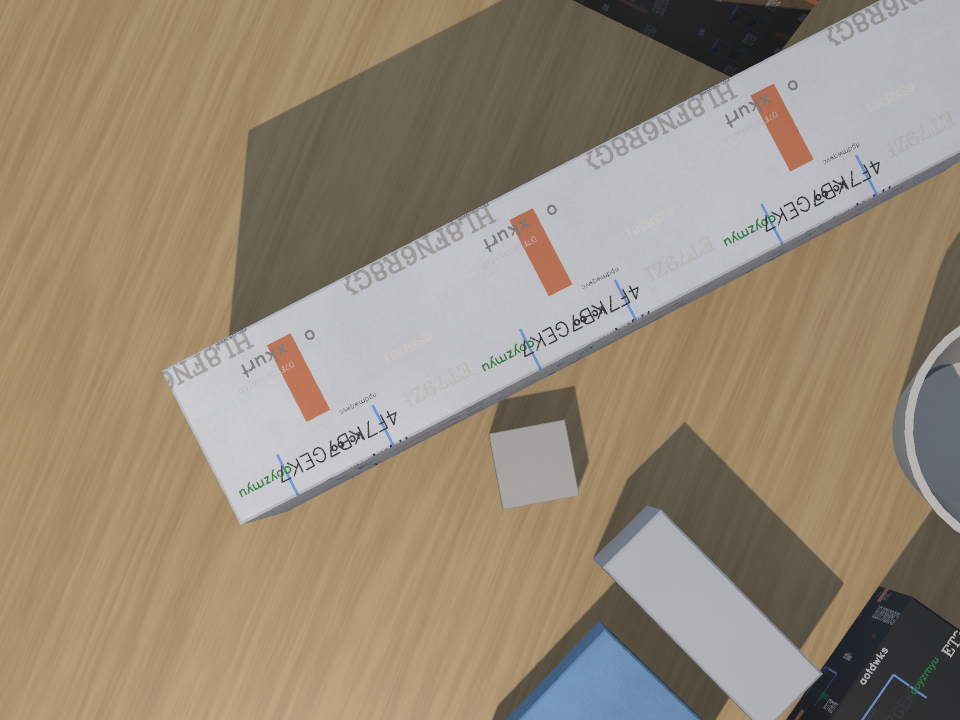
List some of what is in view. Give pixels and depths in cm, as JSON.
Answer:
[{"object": "box", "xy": [707, 615], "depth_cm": 84.5}]

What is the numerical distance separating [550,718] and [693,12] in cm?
26.7

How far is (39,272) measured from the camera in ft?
3.030

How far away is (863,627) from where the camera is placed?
0.893m

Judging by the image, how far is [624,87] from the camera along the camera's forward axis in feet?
3.041

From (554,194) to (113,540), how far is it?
274 mm

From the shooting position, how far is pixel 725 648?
2.772 feet

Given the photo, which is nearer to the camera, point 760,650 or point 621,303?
point 621,303

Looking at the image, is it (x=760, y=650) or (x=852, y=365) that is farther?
(x=852, y=365)

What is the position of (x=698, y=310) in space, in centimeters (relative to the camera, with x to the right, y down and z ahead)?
(8.7, -2.0, 92.3)

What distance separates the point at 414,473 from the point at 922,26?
286 millimetres

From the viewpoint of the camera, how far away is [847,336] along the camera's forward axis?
923 millimetres

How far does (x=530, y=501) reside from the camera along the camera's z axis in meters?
0.890

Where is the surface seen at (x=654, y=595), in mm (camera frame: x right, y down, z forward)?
(63, 85, 846)

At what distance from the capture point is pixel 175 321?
0.923 m

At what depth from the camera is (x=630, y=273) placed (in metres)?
0.740

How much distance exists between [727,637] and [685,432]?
105 millimetres
